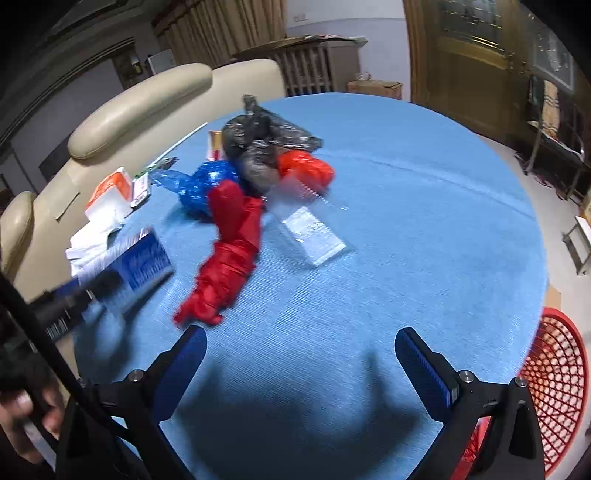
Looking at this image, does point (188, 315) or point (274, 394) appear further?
point (188, 315)

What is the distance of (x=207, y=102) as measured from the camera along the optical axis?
0.604 m

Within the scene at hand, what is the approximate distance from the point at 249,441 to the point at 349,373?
88 mm

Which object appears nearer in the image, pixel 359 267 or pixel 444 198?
pixel 359 267

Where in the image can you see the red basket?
(554, 377)

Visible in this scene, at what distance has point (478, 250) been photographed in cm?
17.3

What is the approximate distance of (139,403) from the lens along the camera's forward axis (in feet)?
0.156

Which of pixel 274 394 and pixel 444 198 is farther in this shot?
pixel 444 198

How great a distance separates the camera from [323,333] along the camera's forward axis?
6.40 inches

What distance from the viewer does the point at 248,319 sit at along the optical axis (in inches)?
7.10

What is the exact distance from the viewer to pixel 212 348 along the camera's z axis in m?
0.169

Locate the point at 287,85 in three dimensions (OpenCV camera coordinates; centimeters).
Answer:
(-10.9, -174.3, 177.5)

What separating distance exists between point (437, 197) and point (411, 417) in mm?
228

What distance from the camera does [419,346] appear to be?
0.274ft

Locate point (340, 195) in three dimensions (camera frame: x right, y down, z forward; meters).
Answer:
(0.048, -0.073, 0.250)

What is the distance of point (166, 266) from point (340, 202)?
0.198m

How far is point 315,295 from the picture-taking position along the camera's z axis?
183 millimetres

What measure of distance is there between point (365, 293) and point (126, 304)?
223 millimetres
